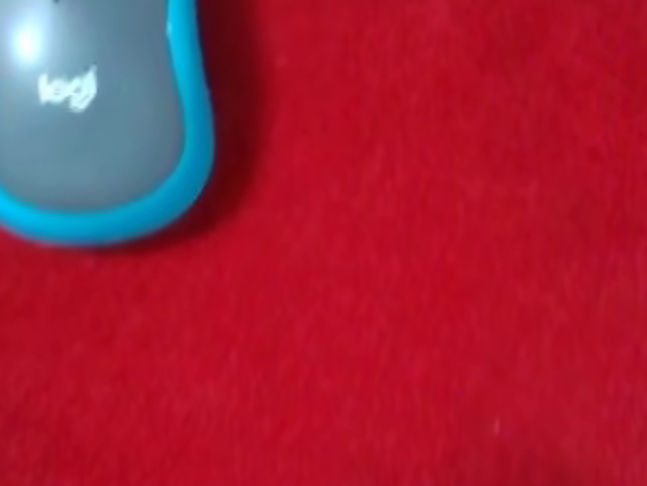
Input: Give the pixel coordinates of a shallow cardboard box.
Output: I'd need a view that shows the shallow cardboard box, and this one doesn't.
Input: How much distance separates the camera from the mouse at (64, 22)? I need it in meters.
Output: The mouse at (64, 22) sits about 0.240 metres away.
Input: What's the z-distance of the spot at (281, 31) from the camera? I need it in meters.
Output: Close to 0.273 metres.
